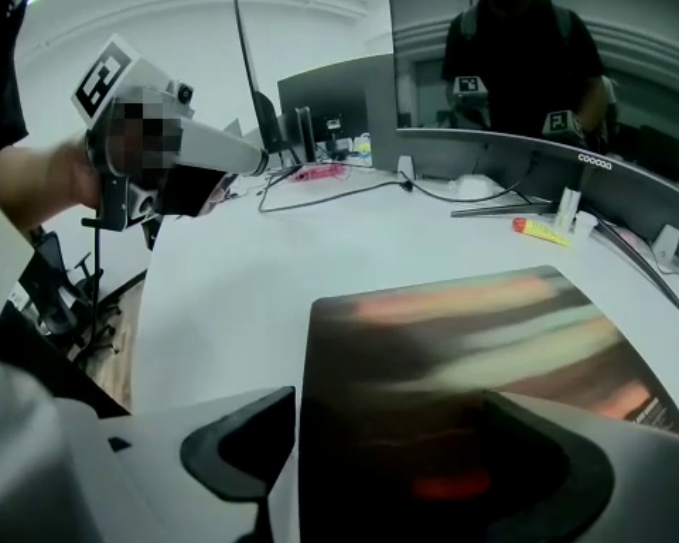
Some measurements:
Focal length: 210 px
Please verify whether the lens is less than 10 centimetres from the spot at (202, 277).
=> no
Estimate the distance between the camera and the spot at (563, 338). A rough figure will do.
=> 9 centimetres
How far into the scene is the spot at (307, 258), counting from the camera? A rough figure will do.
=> 25 centimetres
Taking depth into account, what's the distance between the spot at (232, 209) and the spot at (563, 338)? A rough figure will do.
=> 65 centimetres
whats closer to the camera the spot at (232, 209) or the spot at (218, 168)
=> the spot at (218, 168)
